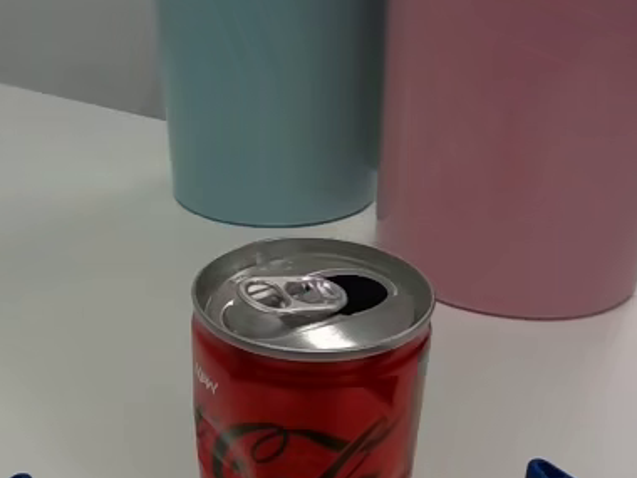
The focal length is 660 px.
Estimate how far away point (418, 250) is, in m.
0.344
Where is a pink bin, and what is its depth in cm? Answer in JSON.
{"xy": [535, 103], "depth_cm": 27.9}
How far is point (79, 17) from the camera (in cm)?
158.3
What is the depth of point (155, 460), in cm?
24.4
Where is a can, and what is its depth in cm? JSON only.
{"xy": [309, 389], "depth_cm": 12.5}
